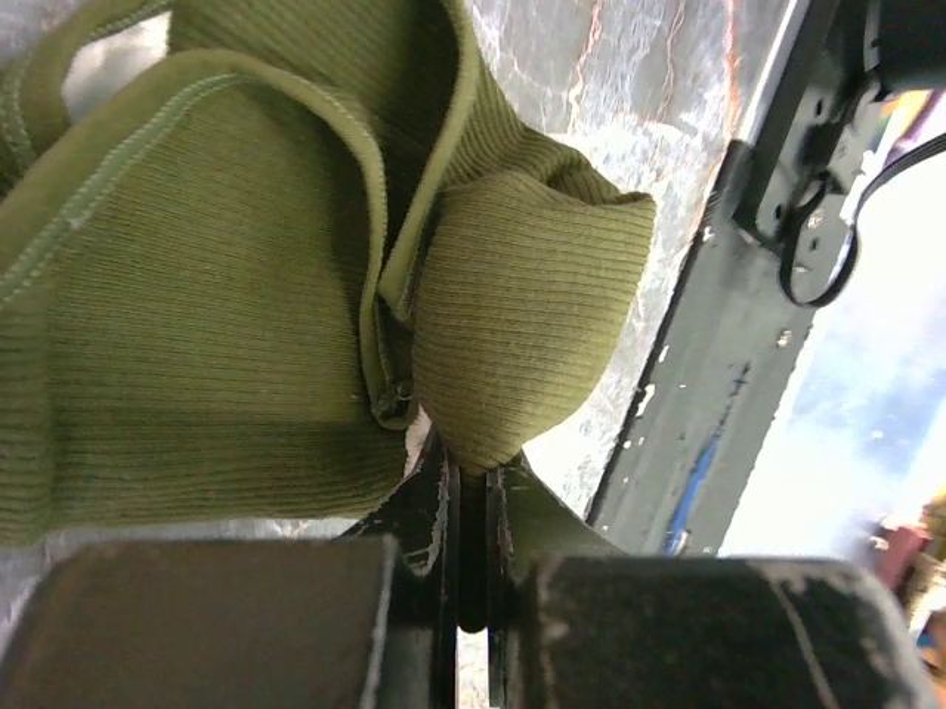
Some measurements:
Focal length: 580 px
Which side would I find the olive cloth at (311, 235) on relative to my fingers, left or right?
Answer: Left.
What distance along the pointing axis separates the jaws from the olive cloth at (311, 235)?
Answer: Approx. 1.3 cm.
